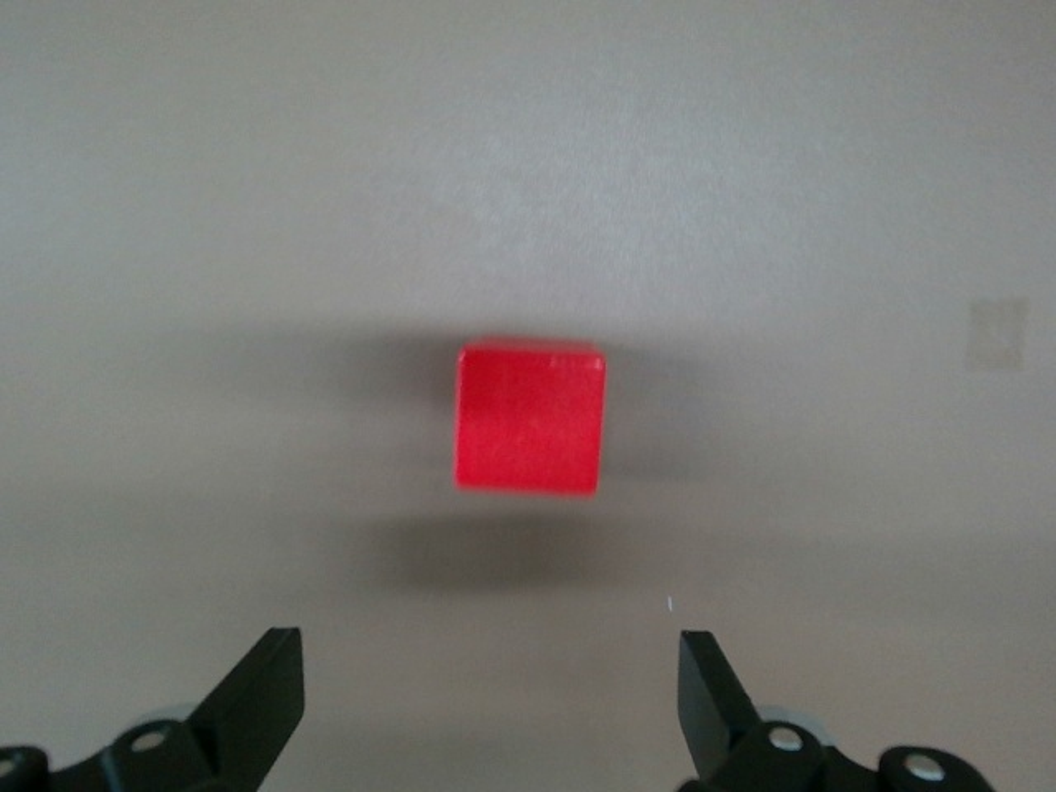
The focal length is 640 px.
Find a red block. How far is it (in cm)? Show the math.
Location: (530, 400)
Opposite edges: (456, 411), (601, 420)
Apparent size = √((601 - 456)² + (420 - 411)²) = 145 px
Real size ≈ 4.9 cm
Distance = focal length · real size / apparent size = 640 · 4.9 / 145 = 21.6 cm
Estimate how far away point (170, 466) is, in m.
0.266
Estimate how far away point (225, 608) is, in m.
0.279
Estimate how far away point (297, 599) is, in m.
0.278
